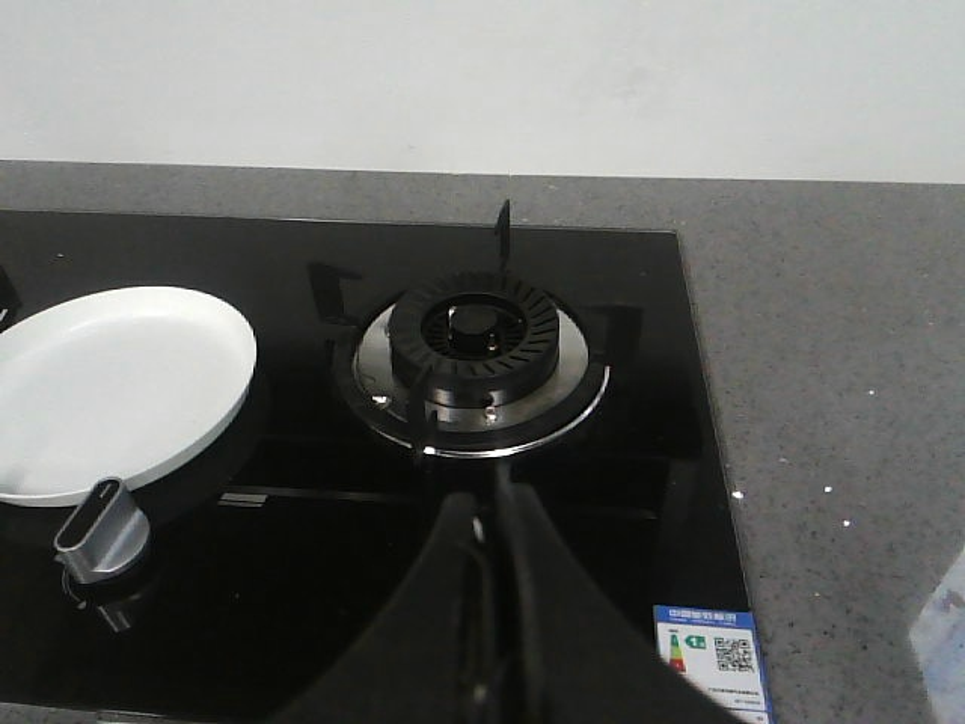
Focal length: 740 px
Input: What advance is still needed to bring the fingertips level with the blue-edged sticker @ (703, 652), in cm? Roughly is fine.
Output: 17 cm
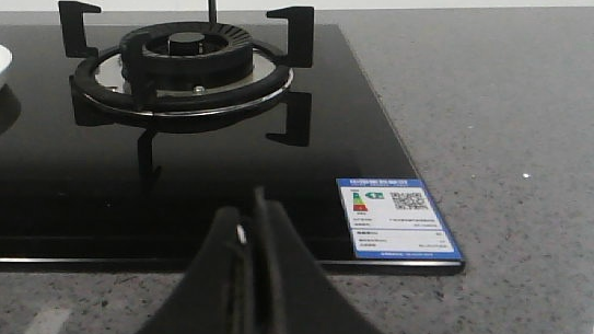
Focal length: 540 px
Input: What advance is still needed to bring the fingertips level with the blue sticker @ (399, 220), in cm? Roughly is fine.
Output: 13 cm
